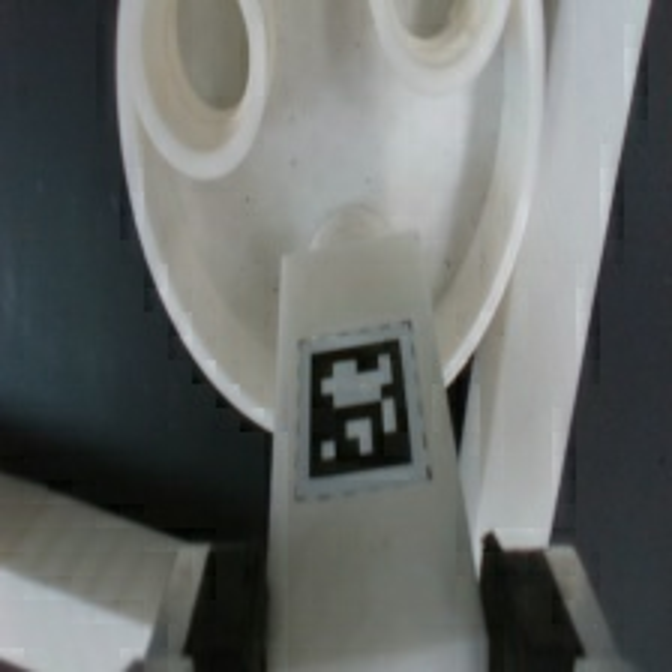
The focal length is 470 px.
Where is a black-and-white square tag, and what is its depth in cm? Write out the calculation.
Location: (361, 403)
Opposite edges: (301, 416), (417, 403)
Size in pixels = sqrt((417 - 301)**2 + (416 - 403)**2) = 117 px
Real size ~ 2.1 cm
Distance = focal length * real size / size in pixels = 470 * 2.1 / 117 = 8.4 cm
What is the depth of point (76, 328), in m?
0.172
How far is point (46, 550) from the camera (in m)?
0.165
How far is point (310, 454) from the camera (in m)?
0.081
